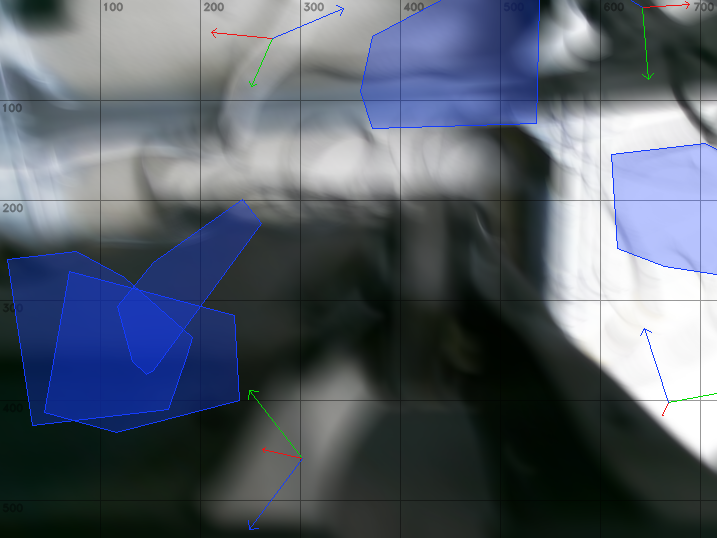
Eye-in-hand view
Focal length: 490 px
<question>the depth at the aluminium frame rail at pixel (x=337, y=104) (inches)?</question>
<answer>26.8</answer>
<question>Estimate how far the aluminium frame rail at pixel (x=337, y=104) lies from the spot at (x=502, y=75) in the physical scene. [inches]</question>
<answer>9.0</answer>
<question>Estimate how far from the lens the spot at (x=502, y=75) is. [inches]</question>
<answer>24.4</answer>
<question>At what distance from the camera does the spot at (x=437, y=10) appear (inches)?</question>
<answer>25.1</answer>
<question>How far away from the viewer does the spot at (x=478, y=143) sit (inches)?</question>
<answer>26.9</answer>
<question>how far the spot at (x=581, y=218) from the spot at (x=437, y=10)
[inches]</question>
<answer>13.5</answer>
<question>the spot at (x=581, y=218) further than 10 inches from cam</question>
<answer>yes</answer>
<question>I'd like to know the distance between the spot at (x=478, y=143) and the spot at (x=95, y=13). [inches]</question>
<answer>22.6</answer>
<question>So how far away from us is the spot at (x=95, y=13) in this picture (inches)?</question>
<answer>28.5</answer>
